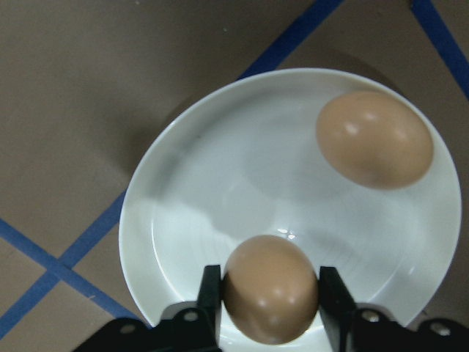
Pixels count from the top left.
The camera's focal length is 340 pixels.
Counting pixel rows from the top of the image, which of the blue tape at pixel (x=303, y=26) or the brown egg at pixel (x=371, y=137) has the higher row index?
The brown egg

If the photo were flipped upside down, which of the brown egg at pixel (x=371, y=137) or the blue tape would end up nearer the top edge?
The brown egg

